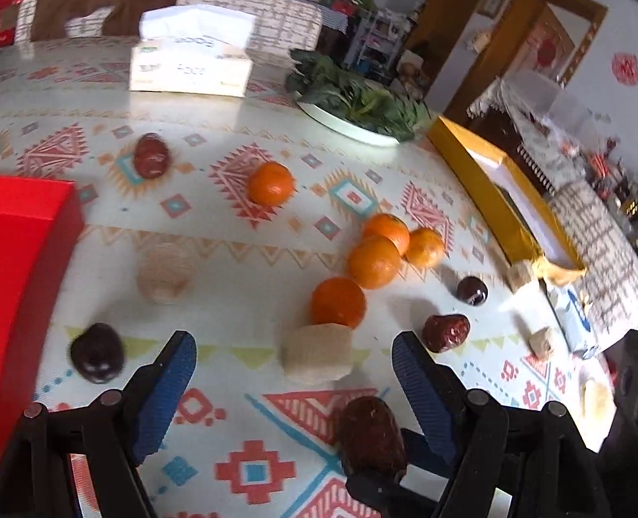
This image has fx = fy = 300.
How far off is the tissue box seen at (190, 65) from whoever took this picture? (in cm) Number only.
26.0
Please compare the spot at pixel (549, 191) and the pale cut block seen at (318, 352) and say which is nearer to the camera.
pale cut block seen at (318, 352)
How much distance separates the camera from the spot at pixel (181, 152)? (in cm) Number only.
22.7
Can you estimate how far the pale cut block seen at (318, 352) is from the tissue box seen at (190, 65)? (in cm) Number only.
31.7
From where this photo was taken, how far away is the spot at pixel (452, 31)? (in cm) Number only.
235.2
Find how much deeper the spot at pixel (238, 136) is than the spot at pixel (291, 230) in this image. (in cm) Number only.
5.1
I'm checking: the spot at pixel (399, 232) further than 50 centimeters from the camera? Answer yes or no.
No
what is distance between the spot at pixel (399, 232) and the spot at pixel (416, 215)
(in cm) Number only.
9.4
